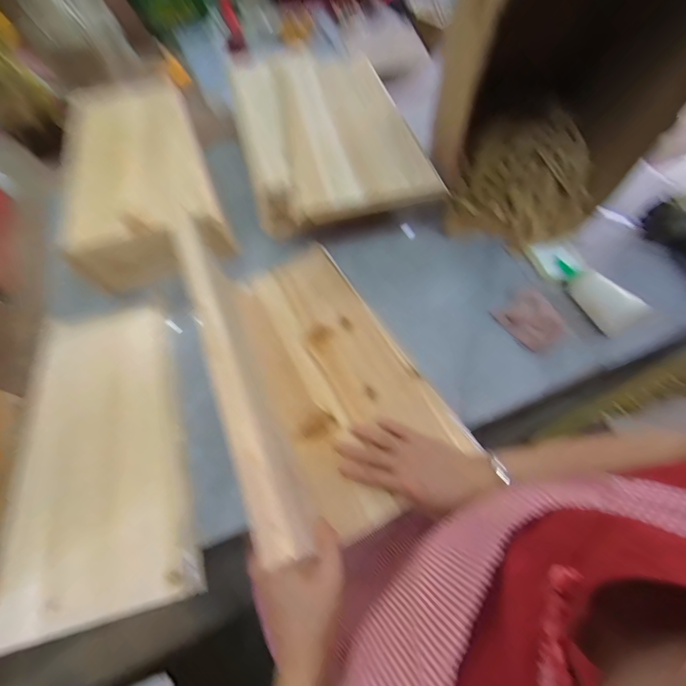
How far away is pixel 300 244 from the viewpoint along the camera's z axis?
2.072ft

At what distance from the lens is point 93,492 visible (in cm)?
46.2

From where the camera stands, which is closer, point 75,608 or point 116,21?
point 75,608

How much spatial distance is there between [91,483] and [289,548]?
1.266 feet

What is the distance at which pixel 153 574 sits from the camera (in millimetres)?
418

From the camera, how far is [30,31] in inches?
30.44

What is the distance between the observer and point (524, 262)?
2.006 feet

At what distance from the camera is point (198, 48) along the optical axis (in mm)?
907

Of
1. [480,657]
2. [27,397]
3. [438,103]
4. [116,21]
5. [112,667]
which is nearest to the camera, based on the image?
[480,657]

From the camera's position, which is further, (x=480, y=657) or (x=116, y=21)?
(x=116, y=21)

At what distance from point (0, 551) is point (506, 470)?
2.047ft

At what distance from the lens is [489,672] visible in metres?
0.17

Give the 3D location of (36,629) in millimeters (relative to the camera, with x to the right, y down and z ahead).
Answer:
(-350, 327, 397)

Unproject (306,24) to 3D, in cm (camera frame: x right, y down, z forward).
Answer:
(-10.0, -86.9, 94.6)

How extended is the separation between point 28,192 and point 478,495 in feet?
3.47

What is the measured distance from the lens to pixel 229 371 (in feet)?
1.01

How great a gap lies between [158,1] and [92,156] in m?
0.75

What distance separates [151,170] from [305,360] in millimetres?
452

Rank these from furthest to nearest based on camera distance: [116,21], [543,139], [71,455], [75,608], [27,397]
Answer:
[116,21] > [543,139] > [27,397] > [71,455] > [75,608]

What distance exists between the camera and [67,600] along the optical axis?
411 millimetres

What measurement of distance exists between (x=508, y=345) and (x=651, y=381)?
583 mm

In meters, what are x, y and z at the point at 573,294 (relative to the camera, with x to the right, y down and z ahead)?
(0.379, -0.080, 0.571)

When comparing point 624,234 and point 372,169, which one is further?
point 624,234
